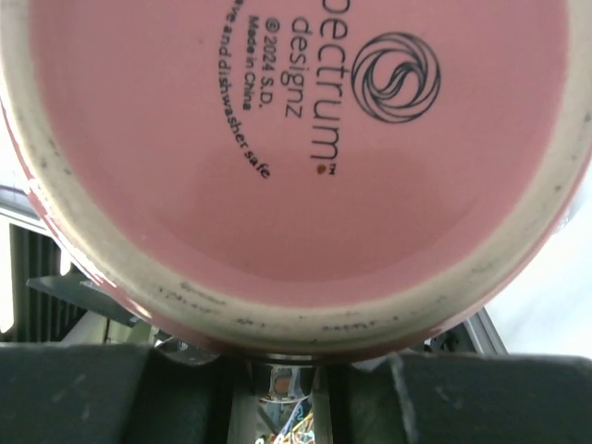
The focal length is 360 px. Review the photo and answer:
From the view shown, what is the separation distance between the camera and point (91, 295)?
0.70 metres

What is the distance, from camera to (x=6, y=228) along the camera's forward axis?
1988mm

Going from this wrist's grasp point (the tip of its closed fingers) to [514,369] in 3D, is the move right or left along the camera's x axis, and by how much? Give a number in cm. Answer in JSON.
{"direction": "right", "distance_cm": 2.4}

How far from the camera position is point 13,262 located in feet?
6.72

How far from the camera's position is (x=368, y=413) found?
0.03m

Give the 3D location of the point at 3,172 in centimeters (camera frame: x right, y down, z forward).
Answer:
(-59.6, -10.7, 72.9)

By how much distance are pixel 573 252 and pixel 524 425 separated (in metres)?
0.45

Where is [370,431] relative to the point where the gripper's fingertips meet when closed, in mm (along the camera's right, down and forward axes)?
(10, -3, -119)

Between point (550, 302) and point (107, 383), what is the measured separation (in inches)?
18.34

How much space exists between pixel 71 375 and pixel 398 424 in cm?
2.8

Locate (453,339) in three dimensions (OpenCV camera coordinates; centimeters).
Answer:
(22.3, 16.1, 50.8)

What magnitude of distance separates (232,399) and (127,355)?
1.4 cm

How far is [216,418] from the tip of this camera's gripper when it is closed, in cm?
11.7

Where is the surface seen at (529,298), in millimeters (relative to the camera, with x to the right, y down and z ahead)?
(272, 85, 418)

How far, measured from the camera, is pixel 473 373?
0.03 meters

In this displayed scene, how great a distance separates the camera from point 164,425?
0.03 m

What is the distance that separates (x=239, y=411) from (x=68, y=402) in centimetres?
2.1

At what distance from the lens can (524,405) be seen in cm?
3.0

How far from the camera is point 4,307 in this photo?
205.5 centimetres

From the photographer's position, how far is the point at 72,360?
3.2 centimetres
